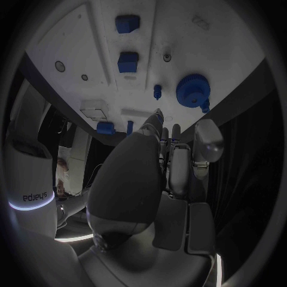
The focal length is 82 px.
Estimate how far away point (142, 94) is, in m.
0.15
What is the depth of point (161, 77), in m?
0.11
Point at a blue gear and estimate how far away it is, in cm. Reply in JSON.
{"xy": [192, 90], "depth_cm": 10.2}
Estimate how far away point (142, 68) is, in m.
0.10
